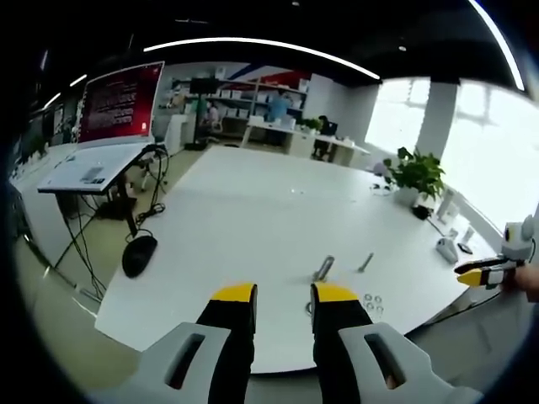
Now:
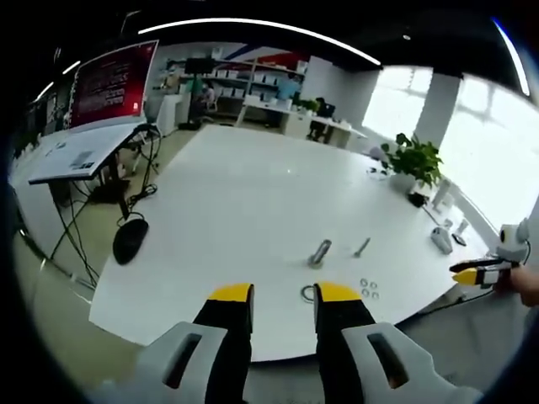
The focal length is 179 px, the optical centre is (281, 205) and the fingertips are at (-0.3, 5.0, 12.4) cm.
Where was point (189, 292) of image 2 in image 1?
[195, 305]
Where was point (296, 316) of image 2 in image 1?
[298, 330]
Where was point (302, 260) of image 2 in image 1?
[306, 276]
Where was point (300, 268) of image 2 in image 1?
[303, 283]
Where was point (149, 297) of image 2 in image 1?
[156, 309]
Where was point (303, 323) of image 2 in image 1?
[305, 336]
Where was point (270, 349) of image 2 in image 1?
[273, 361]
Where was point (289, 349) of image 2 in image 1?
[290, 361]
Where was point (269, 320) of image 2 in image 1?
[271, 333]
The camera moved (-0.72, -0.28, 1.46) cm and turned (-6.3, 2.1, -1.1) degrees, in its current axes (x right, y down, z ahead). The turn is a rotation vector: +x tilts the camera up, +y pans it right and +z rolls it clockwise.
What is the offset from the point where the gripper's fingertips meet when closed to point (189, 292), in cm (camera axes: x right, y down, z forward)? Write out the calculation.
Match in image 1: (195, 305)
Lens distortion: too large to triangulate
Depth ≈ 23.9 cm
Right of the camera ≈ -15.0 cm
Down from the camera ≈ 14.2 cm
Offset = (right, down, depth) - fingertips = (-15.0, 14.2, 23.9) - (-0.3, 5.0, 12.4) = (-14.7, 9.2, 11.5) cm
Between the fingers? no
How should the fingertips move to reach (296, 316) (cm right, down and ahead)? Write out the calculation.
Match in image 1: (298, 330)
Lens distortion: too large to triangulate
Depth ≈ 25.2 cm
Right of the camera ≈ 2.4 cm
Down from the camera ≈ 18.3 cm
Offset = (right, down, depth) - fingertips = (2.4, 18.3, 25.2) - (-0.3, 5.0, 12.4) = (2.7, 13.3, 12.8) cm
Between the fingers? no
